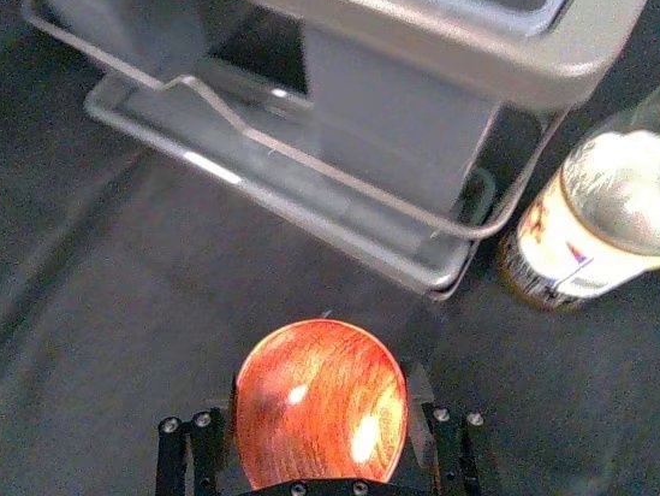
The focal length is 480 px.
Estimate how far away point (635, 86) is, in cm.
26.6
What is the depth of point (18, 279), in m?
0.26
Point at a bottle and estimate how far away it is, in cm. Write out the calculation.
Position in the image: (594, 230)
Edges: (569, 153), (647, 270)
Span in the image = √((647 - 569)² + (270 - 153)²) = 141 px
Real span ≈ 4.6 cm
Distance = focal length × real span / span in the image = 480 × 4.6 / 141 = 15.7 cm
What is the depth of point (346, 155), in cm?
18.2
